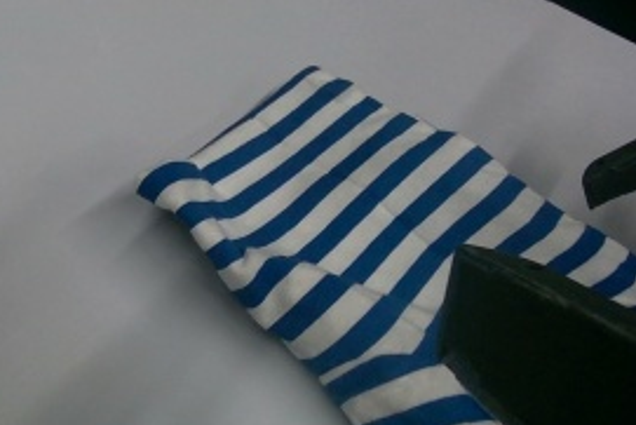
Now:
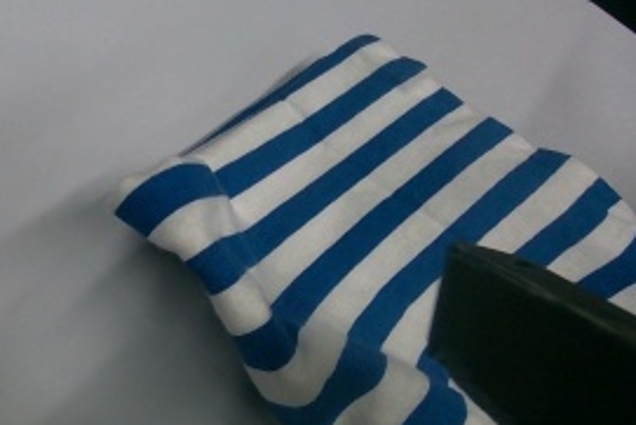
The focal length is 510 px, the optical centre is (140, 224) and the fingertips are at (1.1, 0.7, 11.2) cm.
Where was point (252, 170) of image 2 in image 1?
[229, 165]
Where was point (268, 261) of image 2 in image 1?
[239, 220]
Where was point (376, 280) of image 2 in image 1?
[316, 227]
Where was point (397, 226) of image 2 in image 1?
[330, 192]
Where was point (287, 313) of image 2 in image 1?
[249, 248]
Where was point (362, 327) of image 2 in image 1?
[304, 255]
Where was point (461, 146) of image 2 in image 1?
[379, 135]
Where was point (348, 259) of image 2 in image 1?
[296, 216]
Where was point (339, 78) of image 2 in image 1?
[292, 99]
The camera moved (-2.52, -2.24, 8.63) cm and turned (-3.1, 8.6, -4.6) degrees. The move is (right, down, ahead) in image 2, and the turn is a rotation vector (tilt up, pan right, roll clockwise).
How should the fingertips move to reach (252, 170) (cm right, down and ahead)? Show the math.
In image 1: (229, 165)
Lens distortion: small
Without the rotation = (229, 165) rotated by (3.1, -8.6, 4.6) degrees = (157, 142)
Disparity in x = 157 - 252 = -95 px
Pixels from centre = 157 - 140 = 17 px
Depth = (focal length · move right - pixels from centre · move ahead) / disparity = (510 · (-2.52) - 17 · 8.63) / (-95) = (-1285.2 - 146.71) / (-95) = -1431.91 / (-95) = 15.1 cm
Right of the camera = (x - centre x) · depth / focal length = (252 - 140) · 15.1 / 510 = 3.3 cm
Down from the camera = (y - centre y) · depth / focal length = (170 - 224) · 15.1 / 510 = -1.6 cm
Offset = (right, down, depth) - fingertips = (3.3, -1.6, 15.1) - (1.1, 0.7, 11.2) = (2.2, -2.3, 3.9) cm
Between the fingers? no
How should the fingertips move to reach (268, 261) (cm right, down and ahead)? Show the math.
In image 1: (239, 220)
Lens distortion: small
Without the rotation = (239, 220) rotated by (3.1, -8.6, 4.6) degrees = (162, 197)
Disparity in x = 162 - 268 = -106 px
Pixels from centre = 162 - 140 = 22 px
Depth = (focal length · move right - pixels from centre · move ahead) / disparity = (510 · (-2.52) - 22 · 8.63) / (-106) = (-1285.2 - 189.86) / (-106) = -1475.06 / (-106) = 13.9 cm
Right of the camera = (x - centre x) · depth / focal length = (268 - 140) · 13.9 / 510 = 3.5 cm
Down from the camera = (y - centre y) · depth / focal length = (261 - 224) · 13.9 / 510 = 1.0 cm
Offset = (right, down, depth) - fingertips = (3.5, 1.0, 13.9) - (1.1, 0.7, 11.2) = (2.4, 0.3, 2.7) cm
Between the fingers? no
